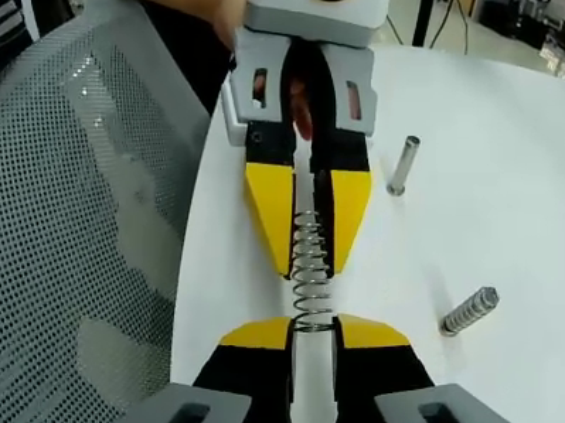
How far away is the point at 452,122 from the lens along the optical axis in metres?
0.319

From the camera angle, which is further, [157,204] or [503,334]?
[157,204]

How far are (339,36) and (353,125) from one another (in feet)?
0.175

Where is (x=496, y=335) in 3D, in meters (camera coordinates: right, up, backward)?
(0.152, -0.096, -0.164)

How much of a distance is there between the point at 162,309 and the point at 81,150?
0.447 ft

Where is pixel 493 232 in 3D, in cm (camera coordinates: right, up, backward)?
(18.7, -2.3, -21.9)

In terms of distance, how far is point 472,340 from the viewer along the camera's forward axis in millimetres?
166

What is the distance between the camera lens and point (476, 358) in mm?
157

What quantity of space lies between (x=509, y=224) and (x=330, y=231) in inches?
8.37

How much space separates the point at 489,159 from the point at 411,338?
232 millimetres

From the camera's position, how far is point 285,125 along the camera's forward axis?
13.5cm

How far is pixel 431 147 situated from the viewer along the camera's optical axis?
0.948 feet

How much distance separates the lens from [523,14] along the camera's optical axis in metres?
2.767

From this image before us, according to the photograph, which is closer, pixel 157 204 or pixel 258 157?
pixel 258 157

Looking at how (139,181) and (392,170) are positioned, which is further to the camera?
(392,170)

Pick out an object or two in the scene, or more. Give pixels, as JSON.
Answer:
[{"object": "white mesh chair", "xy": [21, 277]}]

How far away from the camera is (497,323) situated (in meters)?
0.169

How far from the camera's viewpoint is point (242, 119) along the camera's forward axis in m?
0.133
